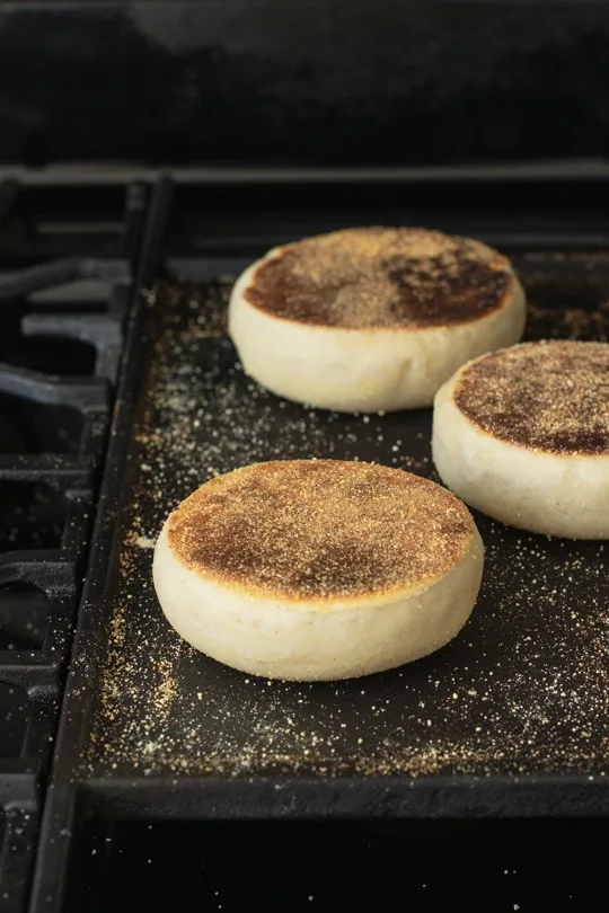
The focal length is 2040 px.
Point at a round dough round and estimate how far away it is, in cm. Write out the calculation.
Pixel: (318, 568)
Edge pixels: (153, 573), (480, 564)
Size in pixels = √((480 - 153)² + (573 - 564)²) = 327 px
Real size ≈ 9.5 cm
Distance = focal length × real size / size in pixels = 2040 × 9.5 / 327 = 59.3 cm
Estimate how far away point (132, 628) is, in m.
0.614
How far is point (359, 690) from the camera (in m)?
0.593
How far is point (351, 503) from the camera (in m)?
0.618
